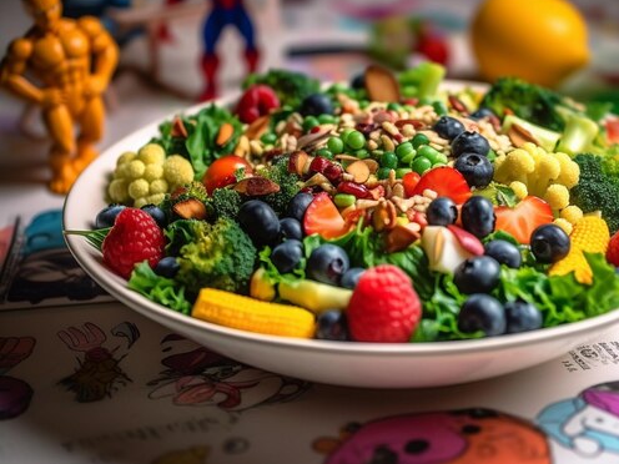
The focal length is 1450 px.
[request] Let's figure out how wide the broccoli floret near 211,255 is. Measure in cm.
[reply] Looks like 3.4 centimeters.
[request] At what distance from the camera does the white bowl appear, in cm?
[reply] It's roughly 48.8 centimeters from the lens.
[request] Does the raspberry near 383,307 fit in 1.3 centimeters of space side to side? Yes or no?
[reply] no
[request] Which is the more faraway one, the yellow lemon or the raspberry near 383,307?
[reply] Looks like the yellow lemon.
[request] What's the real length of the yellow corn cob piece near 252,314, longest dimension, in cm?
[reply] Probably 4.3 centimeters.
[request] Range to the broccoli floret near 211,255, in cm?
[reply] Its depth is about 53.3 centimeters.
